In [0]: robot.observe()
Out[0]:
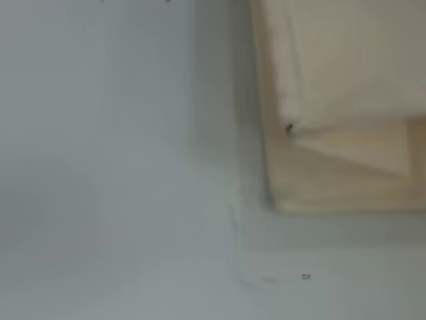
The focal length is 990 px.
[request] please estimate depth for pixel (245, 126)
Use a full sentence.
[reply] Measured from the camera, pixel (245, 126) is 39 centimeters away.
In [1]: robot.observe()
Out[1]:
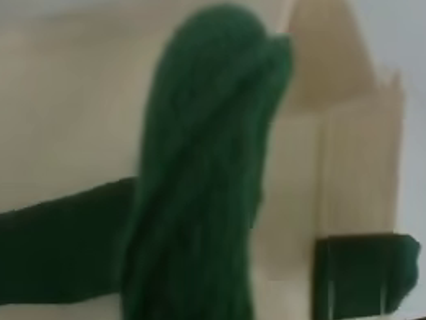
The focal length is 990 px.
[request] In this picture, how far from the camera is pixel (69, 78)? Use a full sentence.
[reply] In camera coordinates, pixel (69, 78) has a depth of 42 centimeters.
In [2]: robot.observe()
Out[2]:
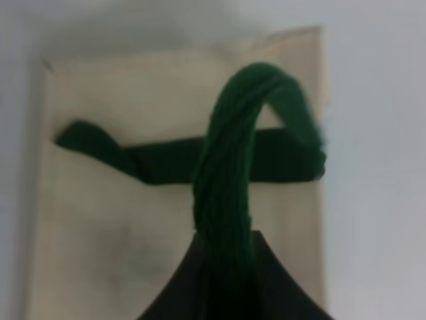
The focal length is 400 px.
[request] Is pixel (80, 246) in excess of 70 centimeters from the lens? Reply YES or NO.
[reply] NO.
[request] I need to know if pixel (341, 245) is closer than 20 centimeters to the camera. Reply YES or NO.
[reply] NO.
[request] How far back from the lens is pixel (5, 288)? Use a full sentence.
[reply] By my estimate, pixel (5, 288) is 32 centimeters from the camera.
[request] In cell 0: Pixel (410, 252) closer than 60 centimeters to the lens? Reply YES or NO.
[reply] YES.
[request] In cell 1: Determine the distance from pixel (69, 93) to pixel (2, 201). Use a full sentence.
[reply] From pixel (69, 93) to pixel (2, 201) it is 5 centimeters.
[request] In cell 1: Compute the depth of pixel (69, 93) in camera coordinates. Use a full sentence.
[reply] Pixel (69, 93) appears at a camera distance of 42 centimeters.
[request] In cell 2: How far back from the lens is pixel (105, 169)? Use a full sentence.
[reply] The estimated depth of pixel (105, 169) from the camera is 33 centimeters.
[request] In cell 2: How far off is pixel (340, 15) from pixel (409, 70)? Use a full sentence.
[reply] Between pixel (409, 70) and pixel (340, 15), the distance is 8 centimeters.
